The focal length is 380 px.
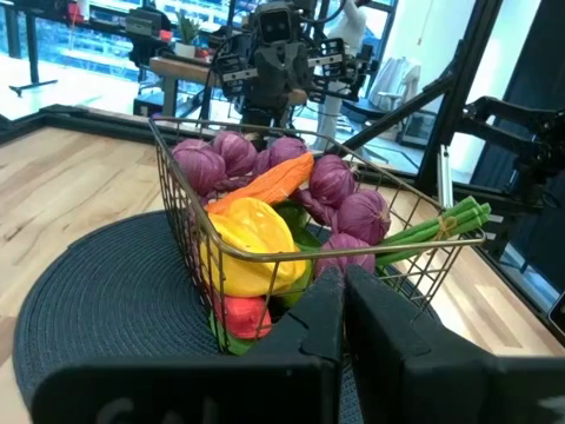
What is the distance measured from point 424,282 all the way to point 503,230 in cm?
49.1

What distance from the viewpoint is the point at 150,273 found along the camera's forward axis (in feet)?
1.233

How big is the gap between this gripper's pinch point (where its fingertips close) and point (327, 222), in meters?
0.253

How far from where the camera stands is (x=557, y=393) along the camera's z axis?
0.112ft

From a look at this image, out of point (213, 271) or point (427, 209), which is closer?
point (213, 271)

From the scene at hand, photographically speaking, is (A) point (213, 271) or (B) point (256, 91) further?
(B) point (256, 91)

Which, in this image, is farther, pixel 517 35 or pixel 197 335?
pixel 517 35

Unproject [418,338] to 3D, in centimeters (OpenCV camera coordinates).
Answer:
(2.3, 2.1, 6.2)

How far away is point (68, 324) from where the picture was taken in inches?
11.85

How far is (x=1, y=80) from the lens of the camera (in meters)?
3.985

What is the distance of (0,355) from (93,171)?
34.7 cm

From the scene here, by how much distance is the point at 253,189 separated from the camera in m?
0.366

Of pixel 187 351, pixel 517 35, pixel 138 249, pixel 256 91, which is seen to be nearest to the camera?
pixel 187 351

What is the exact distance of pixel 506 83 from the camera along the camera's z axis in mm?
2959

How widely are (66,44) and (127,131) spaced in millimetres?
3886

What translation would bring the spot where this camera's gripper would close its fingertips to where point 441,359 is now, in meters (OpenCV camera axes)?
(0.006, 0.001, -0.054)

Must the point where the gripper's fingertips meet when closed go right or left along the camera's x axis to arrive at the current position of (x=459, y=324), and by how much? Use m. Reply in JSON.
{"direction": "right", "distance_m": 0.171}

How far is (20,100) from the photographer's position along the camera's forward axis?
3.665 m

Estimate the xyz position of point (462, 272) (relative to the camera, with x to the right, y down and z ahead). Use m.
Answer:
(0.242, 0.082, 0.497)

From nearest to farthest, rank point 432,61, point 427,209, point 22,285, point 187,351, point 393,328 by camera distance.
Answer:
point 393,328 → point 187,351 → point 22,285 → point 427,209 → point 432,61

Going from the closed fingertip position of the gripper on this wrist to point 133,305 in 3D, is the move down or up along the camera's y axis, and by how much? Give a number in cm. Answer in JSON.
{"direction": "down", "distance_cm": 6.0}

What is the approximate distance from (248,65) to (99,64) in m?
4.000

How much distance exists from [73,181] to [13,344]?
297 mm

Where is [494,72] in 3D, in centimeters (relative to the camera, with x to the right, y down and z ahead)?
(181.4, -119.1, 313.3)

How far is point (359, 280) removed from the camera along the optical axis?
92mm

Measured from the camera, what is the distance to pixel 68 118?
727 millimetres

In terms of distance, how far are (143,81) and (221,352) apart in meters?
3.681
